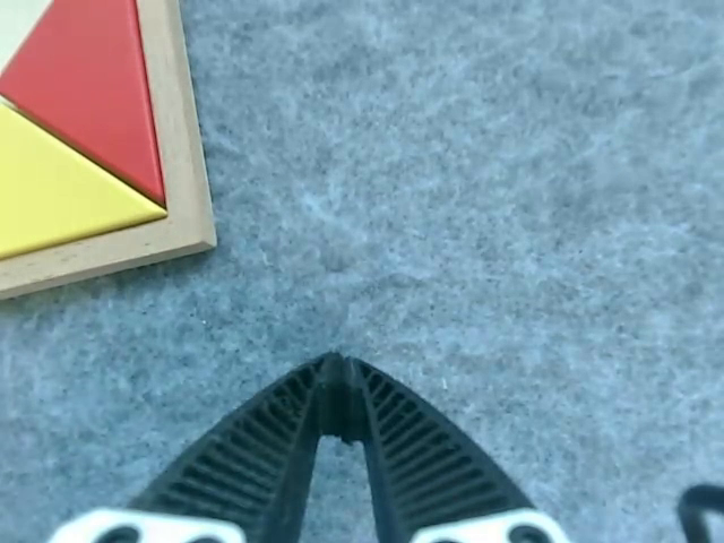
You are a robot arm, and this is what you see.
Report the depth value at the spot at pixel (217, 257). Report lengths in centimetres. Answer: 14
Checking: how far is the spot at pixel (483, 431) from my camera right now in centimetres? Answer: 13
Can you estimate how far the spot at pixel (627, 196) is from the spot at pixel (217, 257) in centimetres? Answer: 11
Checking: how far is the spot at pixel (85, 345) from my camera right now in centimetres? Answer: 15
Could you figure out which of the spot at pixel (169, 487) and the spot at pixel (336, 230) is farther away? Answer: spot at pixel (336, 230)
